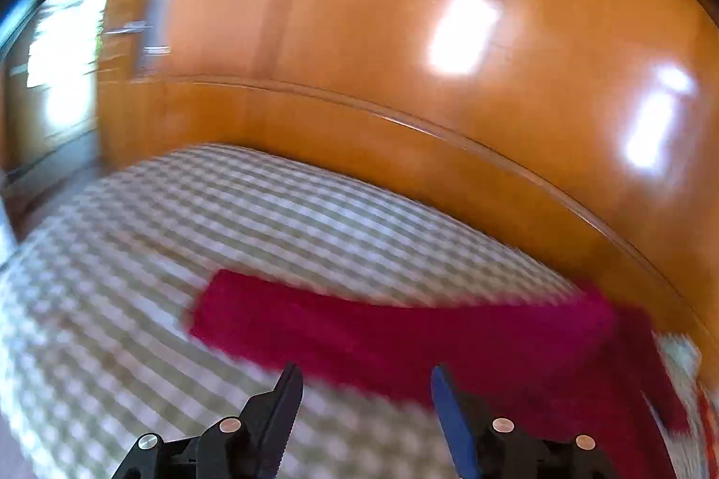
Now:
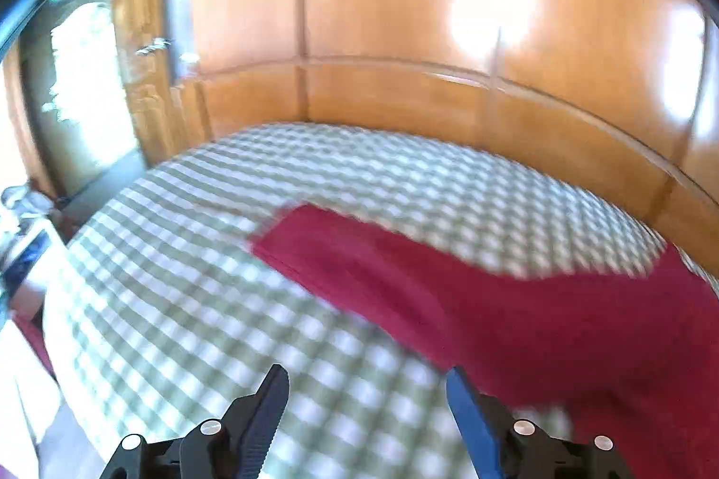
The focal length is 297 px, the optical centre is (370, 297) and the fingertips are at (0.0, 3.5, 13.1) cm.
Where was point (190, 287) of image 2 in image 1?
[126, 339]
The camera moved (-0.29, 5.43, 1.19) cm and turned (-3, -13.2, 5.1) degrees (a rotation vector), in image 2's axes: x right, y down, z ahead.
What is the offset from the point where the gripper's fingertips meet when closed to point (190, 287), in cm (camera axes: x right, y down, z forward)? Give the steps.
Same point in image 1: (126, 339)
Lens distortion: too large to triangulate
Depth by eye ≈ 24.4 cm
Right of the camera ≈ -17.1 cm
Down from the camera ≈ -0.9 cm
From the fingertips = (right, down, depth) - fingertips = (-17.1, -0.9, 24.4) - (0.0, 3.5, 13.1) = (-17.1, -4.4, 11.3) cm
Is that point where the fingertips would close? no
